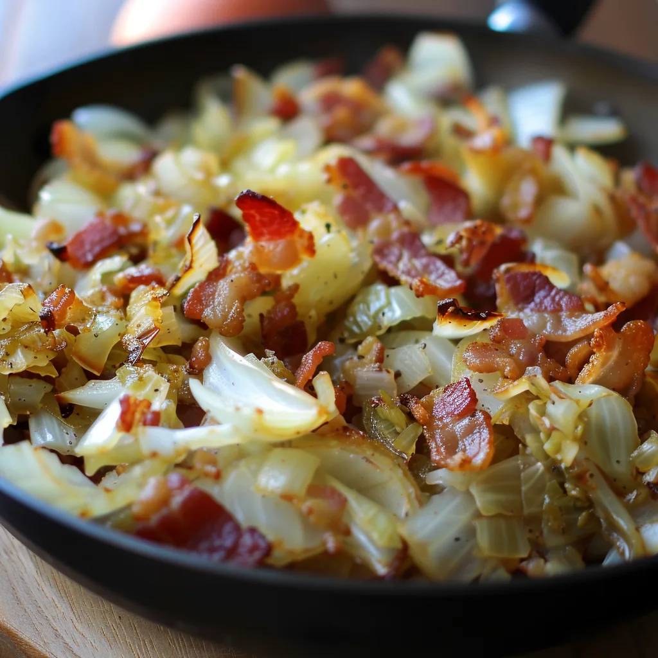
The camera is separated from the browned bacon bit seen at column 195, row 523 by 0.299 m.
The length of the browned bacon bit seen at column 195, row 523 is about 0.039 m.
